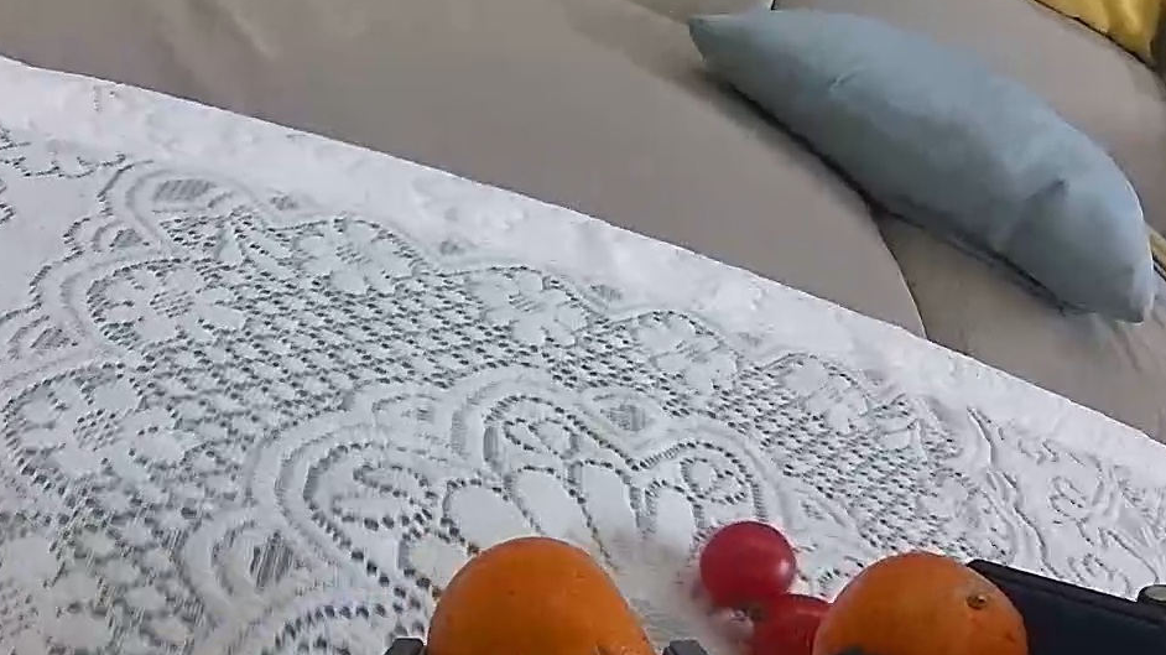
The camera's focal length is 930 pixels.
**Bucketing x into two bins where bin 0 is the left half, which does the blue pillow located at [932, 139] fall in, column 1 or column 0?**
Column 1

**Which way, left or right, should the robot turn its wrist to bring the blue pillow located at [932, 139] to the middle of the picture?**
Right

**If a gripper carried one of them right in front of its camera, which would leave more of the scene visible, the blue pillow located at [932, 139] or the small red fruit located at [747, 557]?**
The small red fruit

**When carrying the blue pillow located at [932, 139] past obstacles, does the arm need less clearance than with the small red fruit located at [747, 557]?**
No

